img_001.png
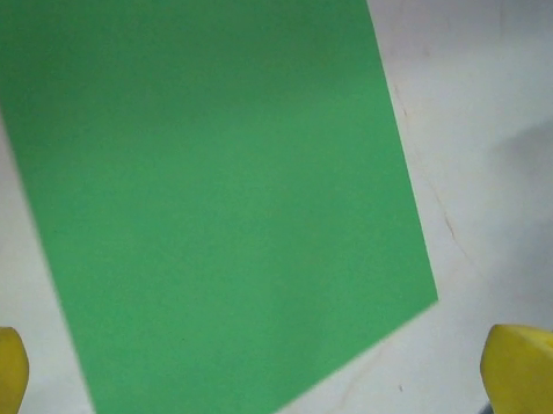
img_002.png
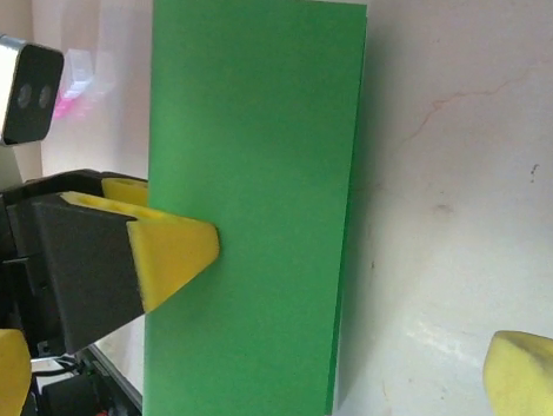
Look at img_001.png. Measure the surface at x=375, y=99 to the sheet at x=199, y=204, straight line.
Going straight from the surface at x=375, y=99 to the sheet at x=199, y=204 covers 124 millimeters.

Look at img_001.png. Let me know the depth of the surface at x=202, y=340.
From the lens, the surface at x=202, y=340 is about 192 millimeters away.

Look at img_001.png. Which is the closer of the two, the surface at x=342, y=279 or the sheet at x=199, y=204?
Of the two, the surface at x=342, y=279 and the sheet at x=199, y=204, the one nearest the camera is the sheet at x=199, y=204.

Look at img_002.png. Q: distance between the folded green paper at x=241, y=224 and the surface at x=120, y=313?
The real-world distance between the folded green paper at x=241, y=224 and the surface at x=120, y=313 is approximately 58 millimeters.

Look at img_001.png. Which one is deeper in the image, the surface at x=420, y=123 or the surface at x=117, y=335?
Between the surface at x=117, y=335 and the surface at x=420, y=123, the greater distance from the camera belongs to the surface at x=420, y=123.

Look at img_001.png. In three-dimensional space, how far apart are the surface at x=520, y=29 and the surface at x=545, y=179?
Between the surface at x=520, y=29 and the surface at x=545, y=179, the distance is 116 millimeters.

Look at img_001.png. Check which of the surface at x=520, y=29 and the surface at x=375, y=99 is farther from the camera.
From the camera's viewpoint, the farther of the surface at x=520, y=29 and the surface at x=375, y=99 is the surface at x=520, y=29.

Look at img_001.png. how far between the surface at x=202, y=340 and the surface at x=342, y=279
The distance from the surface at x=202, y=340 to the surface at x=342, y=279 is 82 millimeters.

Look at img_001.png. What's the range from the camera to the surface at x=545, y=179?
The surface at x=545, y=179 lies at roughly 363 millimeters from the camera.

